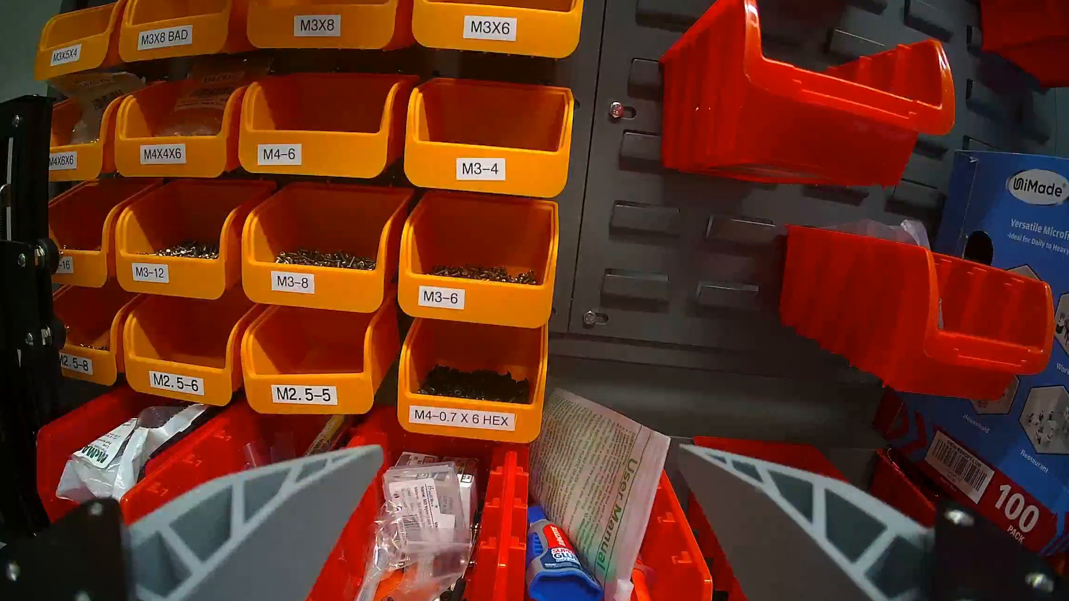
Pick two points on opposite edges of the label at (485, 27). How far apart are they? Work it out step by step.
Real span ≈ 2.9 cm
Edge pixels: (463, 26), (517, 29)
Span in the image = √((517 − 463)² + (29 − 26)²) = 54 px
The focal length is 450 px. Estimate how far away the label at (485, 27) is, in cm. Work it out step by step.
Depth = focal length × real span / span in the image = 450 × 2.9 / 54 = 24.2 cm
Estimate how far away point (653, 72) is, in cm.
30.4
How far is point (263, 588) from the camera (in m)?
0.068
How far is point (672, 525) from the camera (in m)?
0.247
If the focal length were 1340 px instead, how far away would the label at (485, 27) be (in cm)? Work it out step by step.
Depth = focal length × real span / span in the image = 1340 × 2.9 / 54 = 72.0 cm
